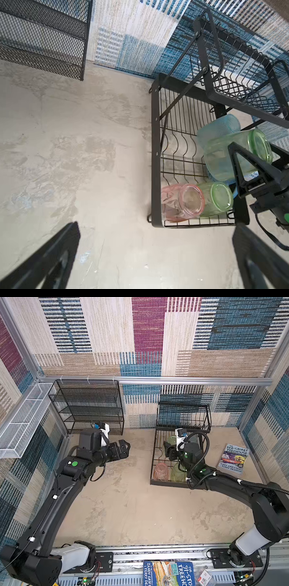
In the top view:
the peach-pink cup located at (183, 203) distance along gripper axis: 6.8 inches
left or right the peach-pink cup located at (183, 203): Right
